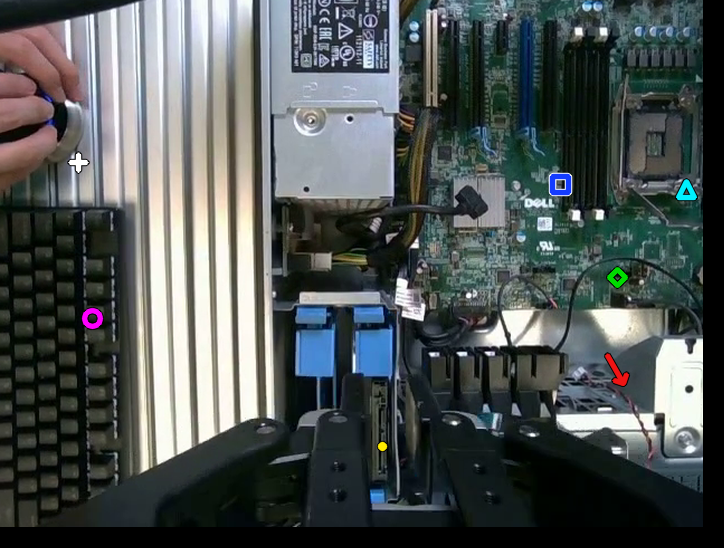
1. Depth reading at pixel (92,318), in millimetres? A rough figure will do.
364
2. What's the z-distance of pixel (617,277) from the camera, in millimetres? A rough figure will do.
386
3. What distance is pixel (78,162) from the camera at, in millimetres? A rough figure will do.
391
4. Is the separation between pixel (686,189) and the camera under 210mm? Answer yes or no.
No.
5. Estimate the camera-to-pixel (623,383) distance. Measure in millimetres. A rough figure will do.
342
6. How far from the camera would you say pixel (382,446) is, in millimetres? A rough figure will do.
253
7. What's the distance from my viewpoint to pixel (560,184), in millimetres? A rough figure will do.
381
